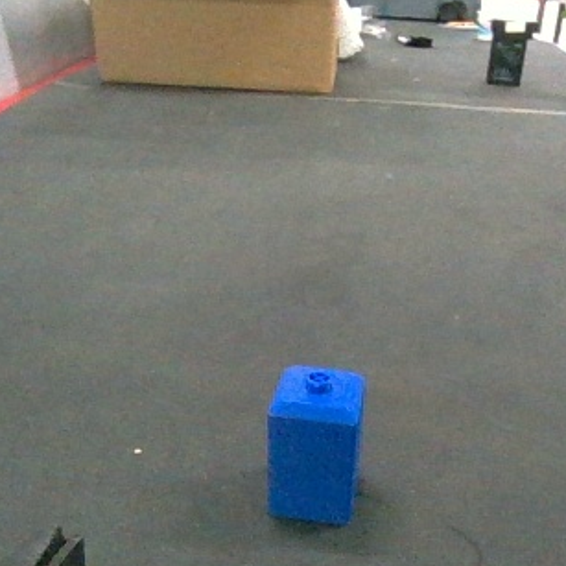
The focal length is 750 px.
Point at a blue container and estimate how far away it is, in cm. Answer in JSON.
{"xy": [314, 413], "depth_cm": 37.1}
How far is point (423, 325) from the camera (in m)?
0.615
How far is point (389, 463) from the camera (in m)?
0.450
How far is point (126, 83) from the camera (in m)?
1.461
